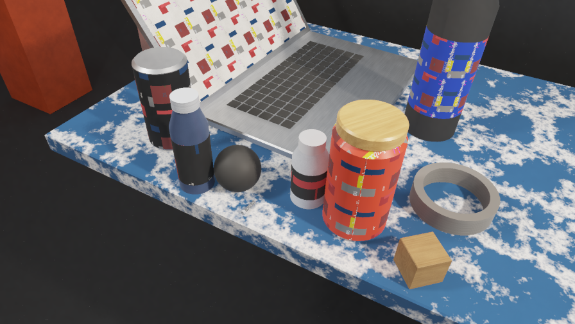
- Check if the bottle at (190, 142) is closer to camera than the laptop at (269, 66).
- Yep
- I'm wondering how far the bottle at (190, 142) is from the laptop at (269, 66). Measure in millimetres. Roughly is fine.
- 316 millimetres
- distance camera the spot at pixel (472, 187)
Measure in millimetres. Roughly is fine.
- 523 millimetres.
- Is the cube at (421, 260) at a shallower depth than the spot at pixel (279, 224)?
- Yep
